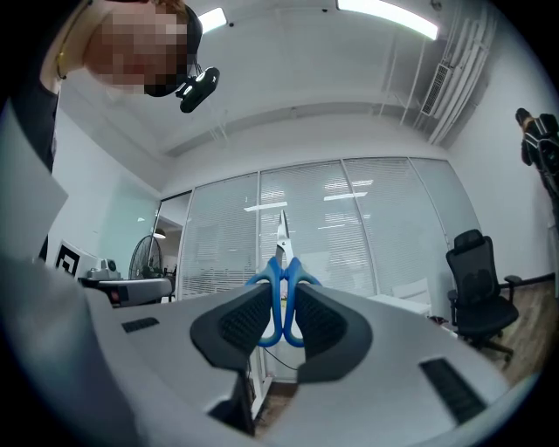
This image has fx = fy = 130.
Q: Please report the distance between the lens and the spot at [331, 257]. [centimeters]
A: From the lens, the spot at [331, 257] is about 113.9 cm away.
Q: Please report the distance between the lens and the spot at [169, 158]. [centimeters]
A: From the lens, the spot at [169, 158] is about 210.8 cm away.
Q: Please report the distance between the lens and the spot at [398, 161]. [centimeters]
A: From the lens, the spot at [398, 161] is about 133.1 cm away.
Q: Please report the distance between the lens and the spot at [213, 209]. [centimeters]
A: From the lens, the spot at [213, 209] is about 153.5 cm away.
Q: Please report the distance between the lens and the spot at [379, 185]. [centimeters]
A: From the lens, the spot at [379, 185] is about 127.5 cm away.
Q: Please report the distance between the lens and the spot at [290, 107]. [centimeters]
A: From the lens, the spot at [290, 107] is about 173.6 cm away.
